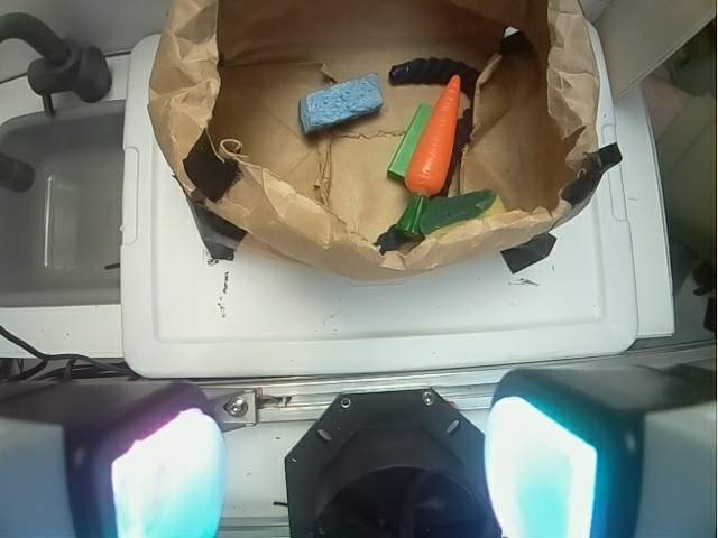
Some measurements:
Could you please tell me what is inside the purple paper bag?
The paper bag is brown, not purple.
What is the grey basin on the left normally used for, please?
It is a sink, normally used for washing things such as dishes or hands.
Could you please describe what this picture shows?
An open brown paper bag holding several small items is taped onto a white plastic lid or board beside a grey sink, with parts of a gripper with glowing lights at the bottom.
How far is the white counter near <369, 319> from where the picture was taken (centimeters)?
28.8 cm
